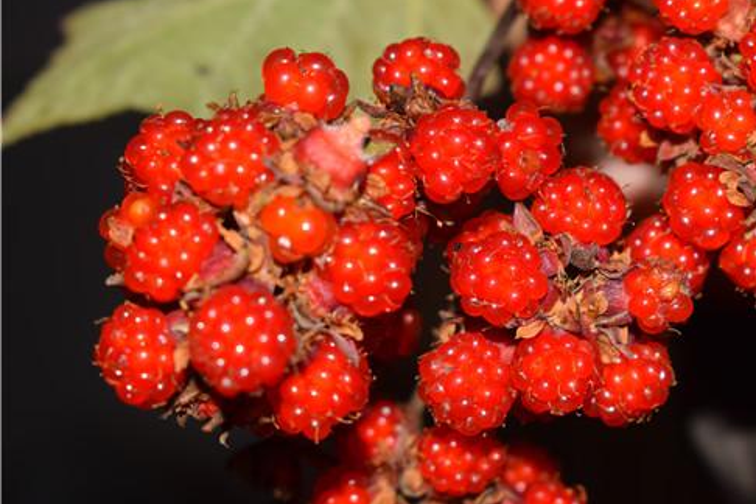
Q: Measure the width of the ripe red raspberry near (241, 339) from the image. Roughly is fine. Say it as you would aloud.
A: one centimetre
Q: What depth would a depth sensor at the camera report for the ripe red raspberry near (241, 339)? Roughly is fine. Say it as you would aloud.
A: eighteen centimetres
